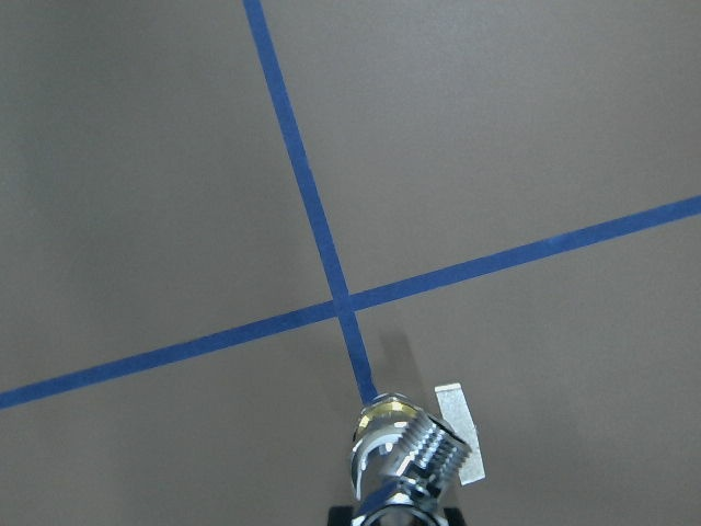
Let me know the depth of the spot at pixel column 111, row 61. In cm, please. Answer in JSON. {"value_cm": 30.7}
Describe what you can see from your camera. I am looking at a flat grey surface marked with two blue lines that form a cross. Near the bottom of the view there is a shiny metal object with a ridged, thread-like part, and a short white strip lies on the surface beside it. The rest of the surface looks empty.
What depth does the camera see the spot at pixel column 640, row 227 at (cm)? Answer in JSON. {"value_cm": 28.5}
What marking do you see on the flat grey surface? Two straight blue lines cross each other on it.
What is the Euclidean distance between the point at pixel column 422, row 453 and the spot at pixel column 439, row 354 (cm)? Answer in JSON. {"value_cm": 9.5}
Could you figure out which of the spot at pixel column 278, row 294 and the point at pixel column 422, row 453 is farther away? Answer in JSON. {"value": "spot at pixel column 278, row 294"}
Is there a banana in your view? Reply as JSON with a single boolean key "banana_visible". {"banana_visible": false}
